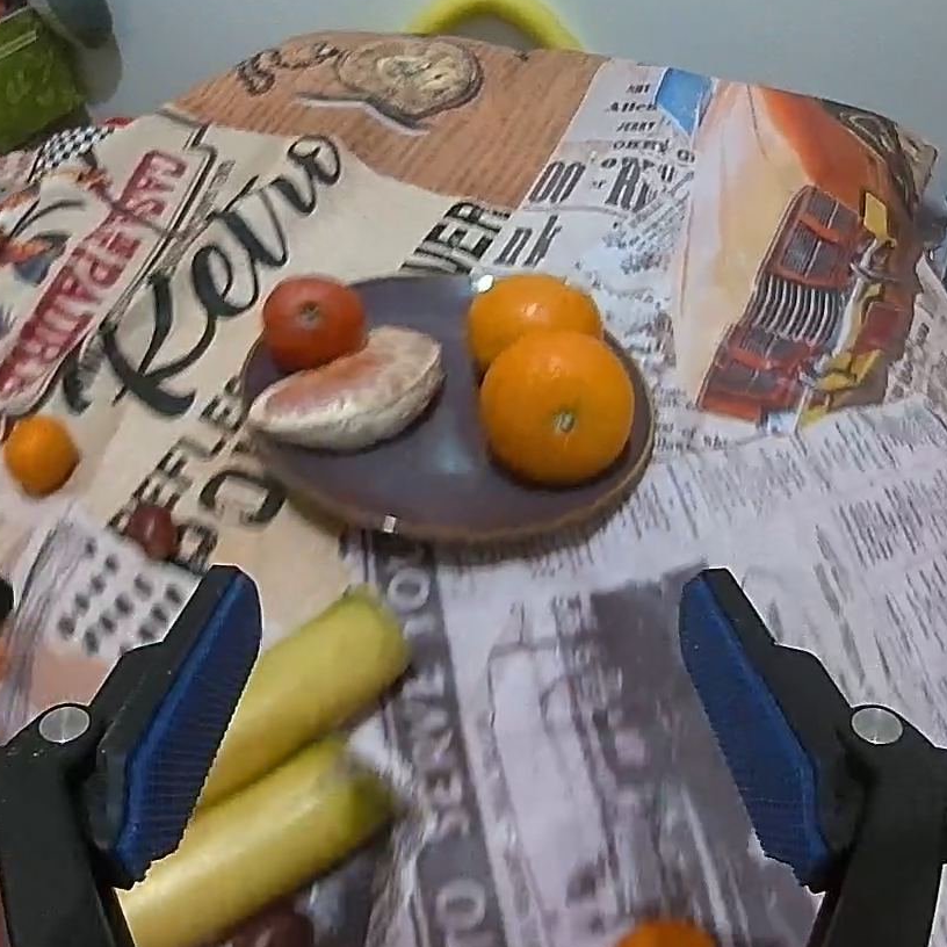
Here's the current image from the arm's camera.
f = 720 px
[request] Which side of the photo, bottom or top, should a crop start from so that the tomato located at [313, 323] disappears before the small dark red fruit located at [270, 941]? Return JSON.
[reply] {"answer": "top"}
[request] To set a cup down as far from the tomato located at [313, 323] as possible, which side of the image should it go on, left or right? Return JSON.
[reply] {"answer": "right"}
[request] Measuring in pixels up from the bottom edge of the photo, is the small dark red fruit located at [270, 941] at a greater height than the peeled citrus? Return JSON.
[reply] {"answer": "no"}
